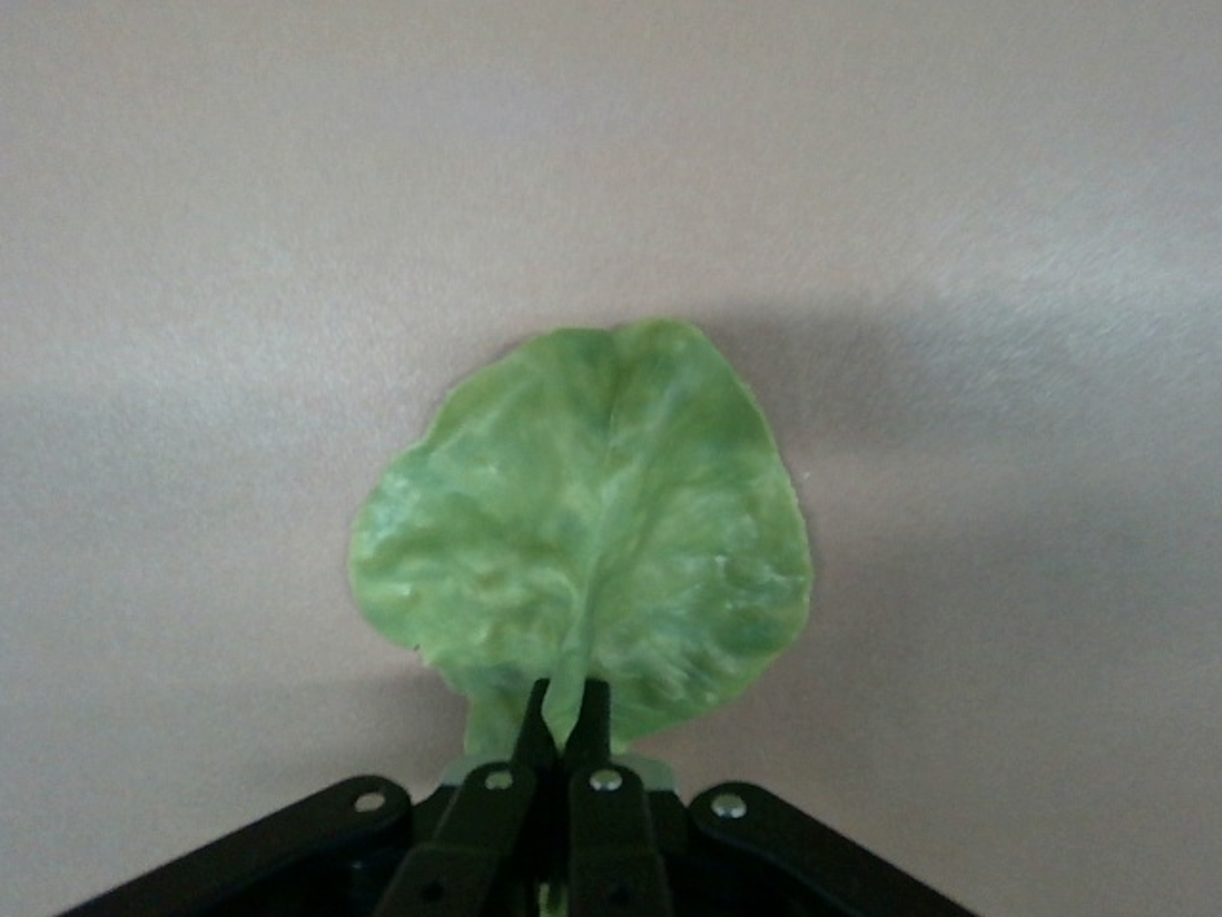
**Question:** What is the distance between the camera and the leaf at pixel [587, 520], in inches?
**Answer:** 5.9 in

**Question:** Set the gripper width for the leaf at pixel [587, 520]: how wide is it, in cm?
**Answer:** 8.7 cm

